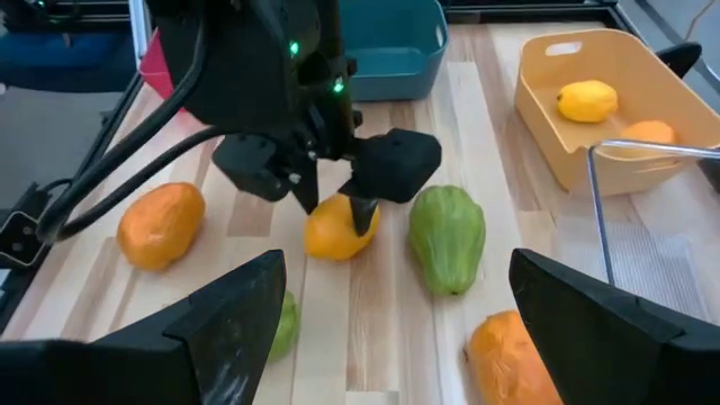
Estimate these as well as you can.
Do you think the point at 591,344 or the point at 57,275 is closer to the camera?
The point at 591,344.

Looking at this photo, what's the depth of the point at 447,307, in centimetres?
Around 33.7 centimeters.

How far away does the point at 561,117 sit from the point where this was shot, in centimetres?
Around 46.5 centimeters.

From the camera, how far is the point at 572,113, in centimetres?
Around 44.6 centimeters.

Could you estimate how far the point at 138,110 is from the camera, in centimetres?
Around 50.8 centimeters.

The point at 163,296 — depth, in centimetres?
Around 35.0 centimeters.

